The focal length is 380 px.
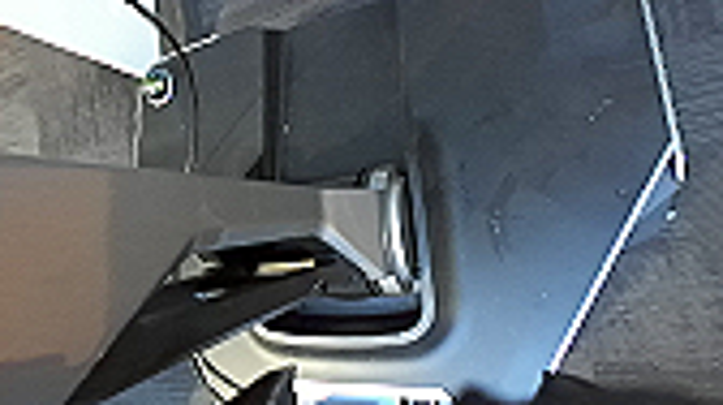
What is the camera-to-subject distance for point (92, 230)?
11.1 centimetres

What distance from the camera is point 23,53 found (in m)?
1.090

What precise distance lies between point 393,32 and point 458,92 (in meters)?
0.144

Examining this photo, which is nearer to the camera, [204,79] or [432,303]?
[432,303]

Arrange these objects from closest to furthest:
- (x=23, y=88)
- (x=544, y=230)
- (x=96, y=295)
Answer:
(x=96, y=295) < (x=544, y=230) < (x=23, y=88)

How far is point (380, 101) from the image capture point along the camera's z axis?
1.549 ft

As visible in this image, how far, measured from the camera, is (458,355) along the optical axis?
1.224 ft

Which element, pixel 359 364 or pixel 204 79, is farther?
pixel 204 79

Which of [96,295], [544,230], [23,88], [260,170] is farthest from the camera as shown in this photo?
[23,88]

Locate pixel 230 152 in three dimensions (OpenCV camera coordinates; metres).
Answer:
(-0.163, -0.071, 0.506)

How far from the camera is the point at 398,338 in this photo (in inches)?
14.47

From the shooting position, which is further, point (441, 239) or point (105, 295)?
point (441, 239)

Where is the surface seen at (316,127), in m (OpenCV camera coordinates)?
(-0.046, -0.104, 0.498)

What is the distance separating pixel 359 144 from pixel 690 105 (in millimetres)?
540

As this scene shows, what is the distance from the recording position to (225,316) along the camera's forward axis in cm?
16.9

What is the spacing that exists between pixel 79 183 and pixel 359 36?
46.4 centimetres

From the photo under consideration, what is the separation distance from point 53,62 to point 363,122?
107.1 centimetres

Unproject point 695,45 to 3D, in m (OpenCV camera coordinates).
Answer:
(0.536, -0.251, 0.581)

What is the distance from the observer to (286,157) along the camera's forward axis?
19.81 inches

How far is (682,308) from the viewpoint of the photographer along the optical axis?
57.8 cm

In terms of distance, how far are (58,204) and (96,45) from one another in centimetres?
76.8

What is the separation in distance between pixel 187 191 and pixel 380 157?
1.087 feet

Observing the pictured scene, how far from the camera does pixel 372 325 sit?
417 millimetres
